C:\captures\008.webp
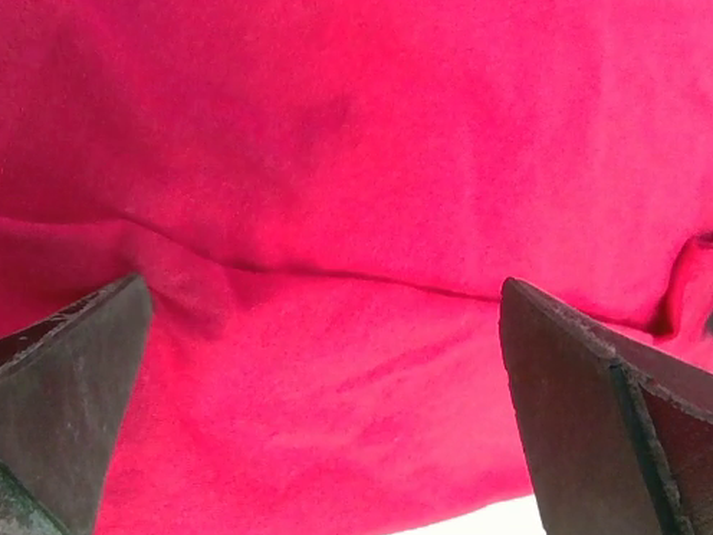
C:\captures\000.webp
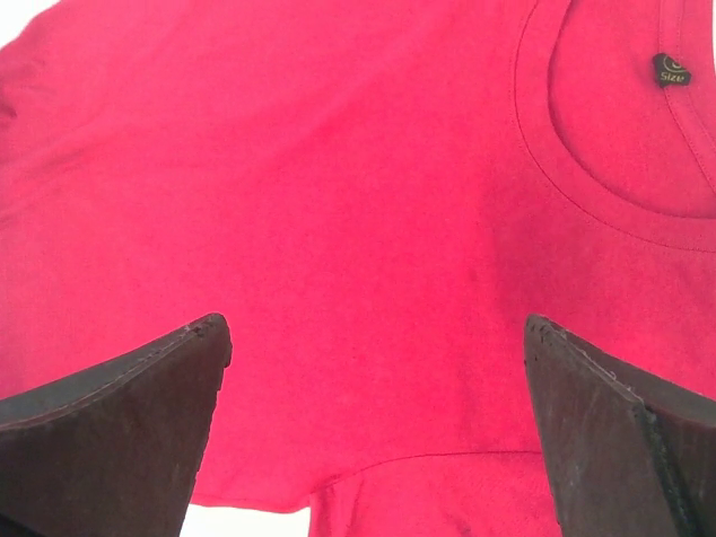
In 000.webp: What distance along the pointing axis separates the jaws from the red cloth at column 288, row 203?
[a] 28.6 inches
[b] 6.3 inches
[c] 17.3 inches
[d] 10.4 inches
[b] 6.3 inches
